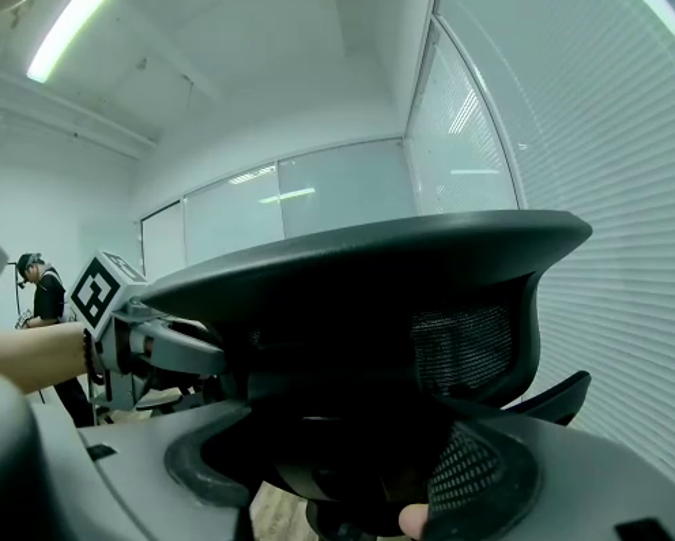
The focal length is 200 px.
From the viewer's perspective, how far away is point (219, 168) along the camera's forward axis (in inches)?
81.14

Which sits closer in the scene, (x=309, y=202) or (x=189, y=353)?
(x=189, y=353)

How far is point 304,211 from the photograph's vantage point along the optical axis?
6.267ft

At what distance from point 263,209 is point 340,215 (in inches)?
30.75

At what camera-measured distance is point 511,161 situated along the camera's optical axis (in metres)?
0.563

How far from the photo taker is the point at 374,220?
1.817m

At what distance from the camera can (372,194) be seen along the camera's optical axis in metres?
1.828

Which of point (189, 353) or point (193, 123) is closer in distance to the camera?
point (189, 353)

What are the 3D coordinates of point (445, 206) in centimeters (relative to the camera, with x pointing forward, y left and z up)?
(119.9, -68.1, 41.8)

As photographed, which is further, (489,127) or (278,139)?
(278,139)

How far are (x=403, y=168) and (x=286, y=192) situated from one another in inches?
44.63

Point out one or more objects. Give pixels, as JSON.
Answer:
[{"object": "backrest", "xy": [354, 285]}]

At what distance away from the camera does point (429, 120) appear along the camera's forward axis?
3.835 ft

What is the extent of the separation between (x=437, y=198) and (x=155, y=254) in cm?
320.9

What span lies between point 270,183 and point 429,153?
1477 millimetres

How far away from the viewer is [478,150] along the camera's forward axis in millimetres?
744

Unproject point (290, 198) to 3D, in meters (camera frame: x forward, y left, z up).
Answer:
(1.935, 0.452, 0.700)

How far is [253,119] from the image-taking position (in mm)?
2019
